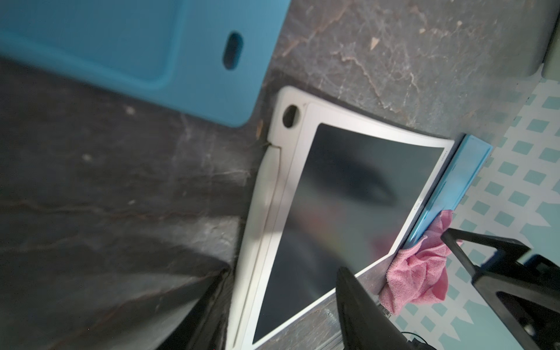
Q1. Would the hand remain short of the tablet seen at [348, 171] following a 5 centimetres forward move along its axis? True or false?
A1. False.

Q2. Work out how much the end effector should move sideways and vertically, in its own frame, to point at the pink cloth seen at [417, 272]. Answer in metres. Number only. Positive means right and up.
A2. 0.210, -0.180

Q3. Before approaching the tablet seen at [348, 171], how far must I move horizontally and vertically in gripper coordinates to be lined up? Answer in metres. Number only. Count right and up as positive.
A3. 0.036, 0.041

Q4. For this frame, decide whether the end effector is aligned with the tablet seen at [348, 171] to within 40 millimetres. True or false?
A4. False.

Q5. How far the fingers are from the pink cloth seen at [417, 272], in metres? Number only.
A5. 0.310

